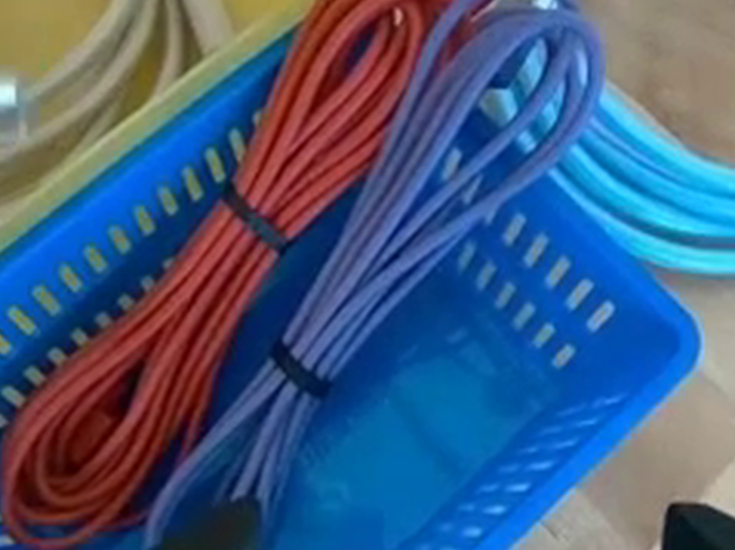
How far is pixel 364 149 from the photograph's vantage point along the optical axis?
21.7 cm

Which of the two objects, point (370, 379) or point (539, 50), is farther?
point (370, 379)

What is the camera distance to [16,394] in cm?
22.6

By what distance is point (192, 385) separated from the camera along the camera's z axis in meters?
0.227

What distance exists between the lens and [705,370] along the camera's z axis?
0.872ft

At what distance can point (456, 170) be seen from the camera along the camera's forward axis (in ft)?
0.706

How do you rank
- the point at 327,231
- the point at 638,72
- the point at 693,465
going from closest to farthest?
the point at 327,231 → the point at 693,465 → the point at 638,72

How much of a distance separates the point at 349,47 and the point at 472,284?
0.247 ft

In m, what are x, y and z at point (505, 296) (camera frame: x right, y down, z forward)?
(0.035, 0.006, 0.251)

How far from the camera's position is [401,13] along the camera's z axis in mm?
215

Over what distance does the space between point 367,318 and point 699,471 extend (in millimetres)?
103

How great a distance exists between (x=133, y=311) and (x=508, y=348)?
98 millimetres

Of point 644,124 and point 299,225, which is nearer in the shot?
point 299,225

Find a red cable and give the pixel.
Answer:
(198,287)

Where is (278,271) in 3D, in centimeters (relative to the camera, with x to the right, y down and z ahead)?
(-2.1, 0.0, 23.4)

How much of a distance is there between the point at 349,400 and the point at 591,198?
84 millimetres

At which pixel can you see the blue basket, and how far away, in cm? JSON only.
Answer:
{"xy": [447, 410], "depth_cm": 25.9}

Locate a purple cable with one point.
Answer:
[416,225]

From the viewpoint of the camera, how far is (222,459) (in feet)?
0.733

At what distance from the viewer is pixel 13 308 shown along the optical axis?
8.34 inches
